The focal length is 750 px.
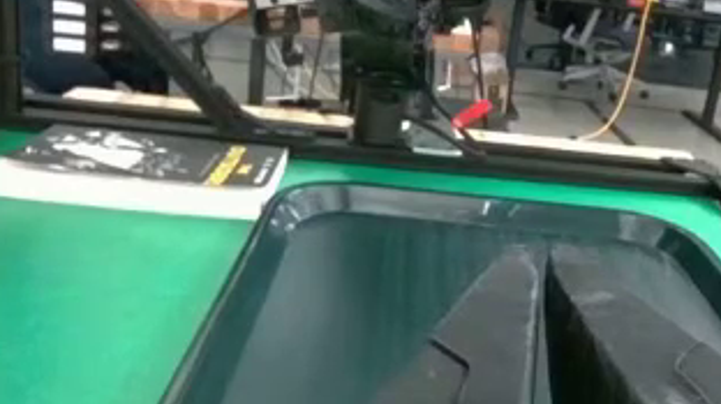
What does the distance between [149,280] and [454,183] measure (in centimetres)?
30.4

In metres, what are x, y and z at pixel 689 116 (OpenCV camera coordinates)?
(1.900, -0.489, 4.086)

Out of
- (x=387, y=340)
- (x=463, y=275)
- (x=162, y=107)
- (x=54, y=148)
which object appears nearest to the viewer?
(x=387, y=340)

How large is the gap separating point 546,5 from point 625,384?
3.891 metres

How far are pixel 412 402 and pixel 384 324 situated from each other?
1.297 ft

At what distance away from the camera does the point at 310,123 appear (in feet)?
2.548

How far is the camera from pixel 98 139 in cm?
68.7

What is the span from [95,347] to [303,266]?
14.1cm

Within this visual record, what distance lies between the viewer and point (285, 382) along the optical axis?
1.319 ft

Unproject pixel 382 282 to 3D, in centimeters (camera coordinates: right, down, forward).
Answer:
(1.7, 5.3, 50.5)

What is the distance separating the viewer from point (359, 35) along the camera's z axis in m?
0.691

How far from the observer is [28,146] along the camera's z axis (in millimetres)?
656

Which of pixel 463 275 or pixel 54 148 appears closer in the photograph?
pixel 463 275

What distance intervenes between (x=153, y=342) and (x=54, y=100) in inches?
16.96

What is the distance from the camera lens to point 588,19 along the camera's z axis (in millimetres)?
3611

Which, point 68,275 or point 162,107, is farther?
point 162,107

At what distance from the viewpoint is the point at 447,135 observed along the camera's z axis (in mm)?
748

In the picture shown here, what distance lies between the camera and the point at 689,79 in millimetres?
4336

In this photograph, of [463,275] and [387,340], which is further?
[463,275]

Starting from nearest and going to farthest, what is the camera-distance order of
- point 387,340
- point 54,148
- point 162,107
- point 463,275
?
point 387,340 < point 463,275 < point 54,148 < point 162,107

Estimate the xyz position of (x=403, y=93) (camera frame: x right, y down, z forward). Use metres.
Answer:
(0.044, -0.106, 0.730)

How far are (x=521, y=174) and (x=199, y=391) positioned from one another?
0.441 metres

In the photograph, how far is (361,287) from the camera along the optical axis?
19.54 inches
